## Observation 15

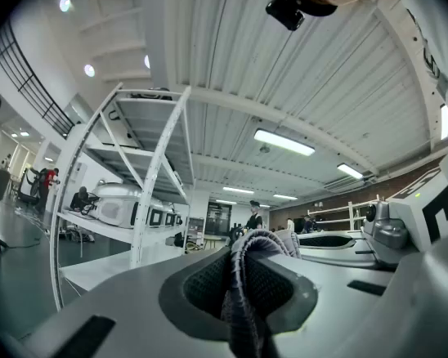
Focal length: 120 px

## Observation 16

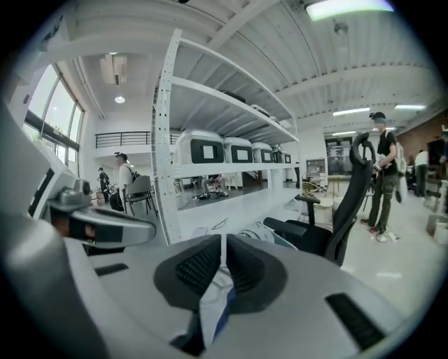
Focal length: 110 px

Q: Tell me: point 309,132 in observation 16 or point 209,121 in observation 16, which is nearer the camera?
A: Point 209,121 in observation 16.
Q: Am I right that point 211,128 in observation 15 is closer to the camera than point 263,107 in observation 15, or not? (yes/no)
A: No.
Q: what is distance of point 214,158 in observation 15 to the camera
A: 3.40 meters.
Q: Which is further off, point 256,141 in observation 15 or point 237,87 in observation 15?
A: Point 256,141 in observation 15.
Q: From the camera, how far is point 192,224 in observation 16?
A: 0.65 meters.
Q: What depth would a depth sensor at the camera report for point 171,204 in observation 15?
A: 2.30 meters.
